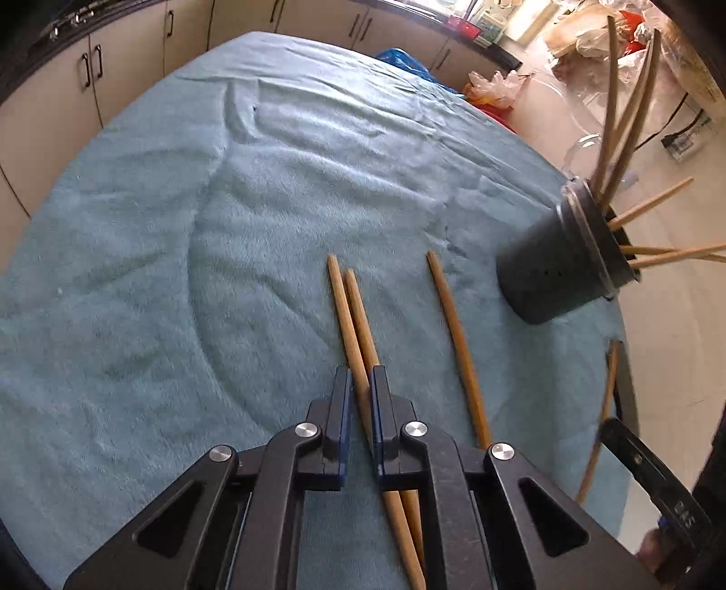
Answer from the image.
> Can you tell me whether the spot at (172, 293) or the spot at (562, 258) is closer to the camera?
Looks like the spot at (172, 293).
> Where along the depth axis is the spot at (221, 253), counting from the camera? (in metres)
Around 0.129 meters.
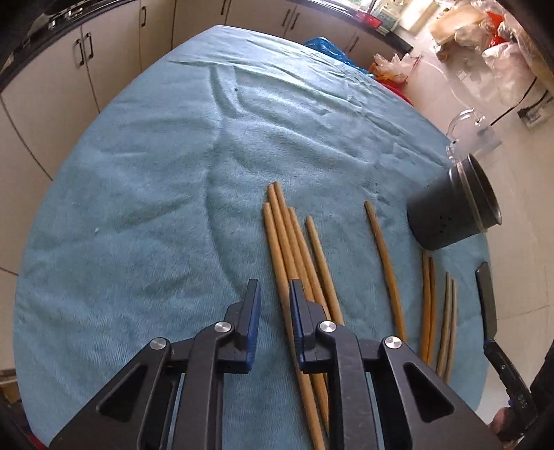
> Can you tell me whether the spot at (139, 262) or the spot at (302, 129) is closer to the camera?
Looks like the spot at (139, 262).
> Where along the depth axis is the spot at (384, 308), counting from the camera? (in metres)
Around 0.159 meters.
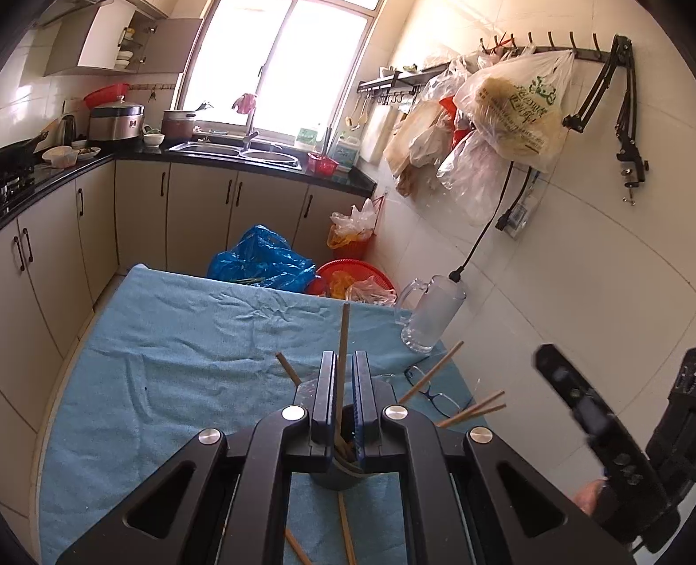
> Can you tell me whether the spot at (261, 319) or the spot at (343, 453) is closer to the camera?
Looks like the spot at (343, 453).
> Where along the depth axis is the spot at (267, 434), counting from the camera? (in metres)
Around 0.066 meters.
